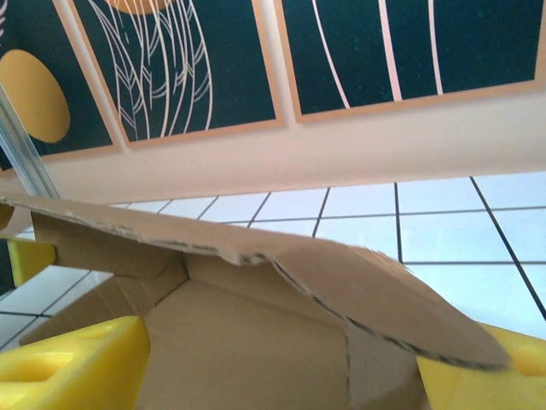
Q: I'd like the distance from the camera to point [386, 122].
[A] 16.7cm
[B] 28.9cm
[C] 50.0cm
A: [C] 50.0cm
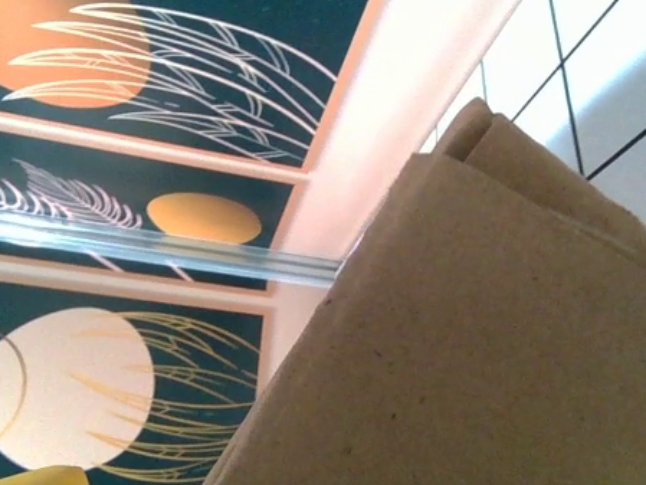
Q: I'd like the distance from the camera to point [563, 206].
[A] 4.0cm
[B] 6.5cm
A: [B] 6.5cm
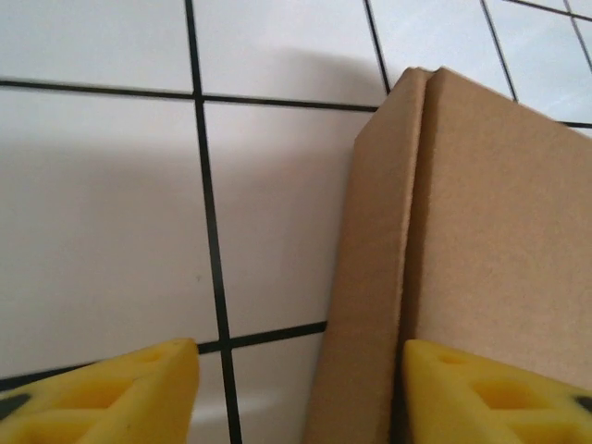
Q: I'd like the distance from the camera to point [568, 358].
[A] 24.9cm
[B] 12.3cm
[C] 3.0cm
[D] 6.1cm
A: [B] 12.3cm
